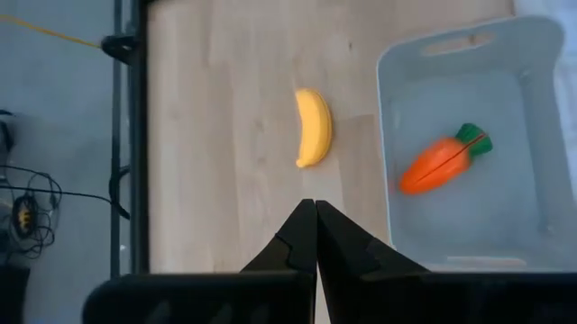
the tupperware at 533,81 range from camera (inches): 10.6
the point at 26,147 range from camera (inches): 75.3
the point at 369,250 range from camera (inches): 2.7
the point at 544,247 range from camera (inches): 9.9
the point at 94,107 range from camera (inches): 67.1
the point at 408,235 range from camera (inches): 11.9
viewer distance to the point at 174,136 (inches): 17.3
camera range to the point at 7,145 (inches): 78.7
